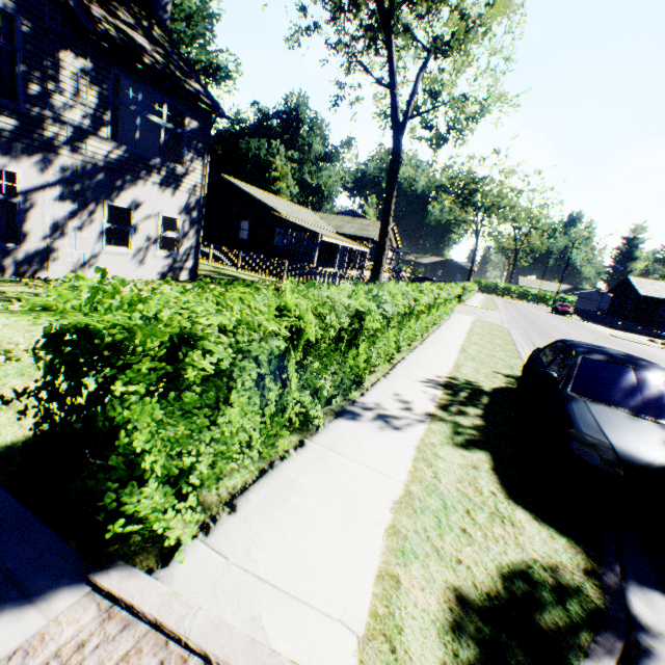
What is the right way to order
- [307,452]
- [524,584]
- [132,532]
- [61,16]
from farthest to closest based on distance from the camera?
[61,16], [307,452], [524,584], [132,532]

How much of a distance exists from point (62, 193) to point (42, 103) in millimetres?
2207

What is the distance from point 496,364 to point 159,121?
543 inches

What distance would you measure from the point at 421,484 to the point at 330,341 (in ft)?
6.43

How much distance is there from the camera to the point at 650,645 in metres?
2.42

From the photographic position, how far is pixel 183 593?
6.88 ft

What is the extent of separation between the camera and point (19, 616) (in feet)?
6.17

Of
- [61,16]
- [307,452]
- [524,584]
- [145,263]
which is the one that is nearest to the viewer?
[524,584]

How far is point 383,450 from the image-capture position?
412 centimetres

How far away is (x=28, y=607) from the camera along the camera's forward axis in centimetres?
193

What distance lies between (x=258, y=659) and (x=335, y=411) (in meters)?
3.12

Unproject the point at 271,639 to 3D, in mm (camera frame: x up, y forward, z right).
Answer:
(-1790, 1938, -354)

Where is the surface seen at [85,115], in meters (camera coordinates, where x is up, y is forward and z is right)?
(6.30, 9.67, -7.18)

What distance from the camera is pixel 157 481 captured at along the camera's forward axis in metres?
2.21

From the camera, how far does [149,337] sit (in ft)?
5.90

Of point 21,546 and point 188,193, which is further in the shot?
point 188,193

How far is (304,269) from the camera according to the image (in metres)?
19.8

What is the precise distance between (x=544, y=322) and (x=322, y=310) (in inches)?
1234

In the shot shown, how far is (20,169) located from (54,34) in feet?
11.8

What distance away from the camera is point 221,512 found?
275 cm

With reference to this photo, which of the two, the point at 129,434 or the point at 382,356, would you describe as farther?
the point at 382,356

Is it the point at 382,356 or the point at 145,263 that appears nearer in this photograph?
the point at 382,356

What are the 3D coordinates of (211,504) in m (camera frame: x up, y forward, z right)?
(-1.46, 2.82, -1.03)
